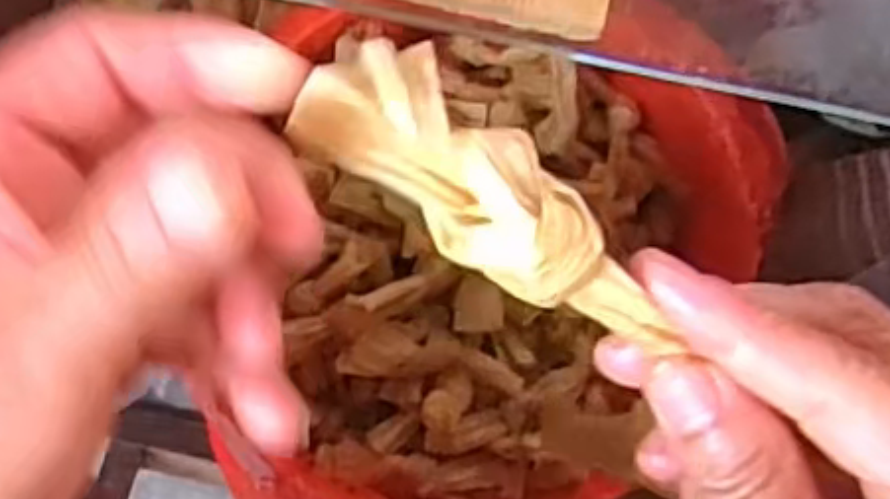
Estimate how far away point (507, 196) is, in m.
0.204
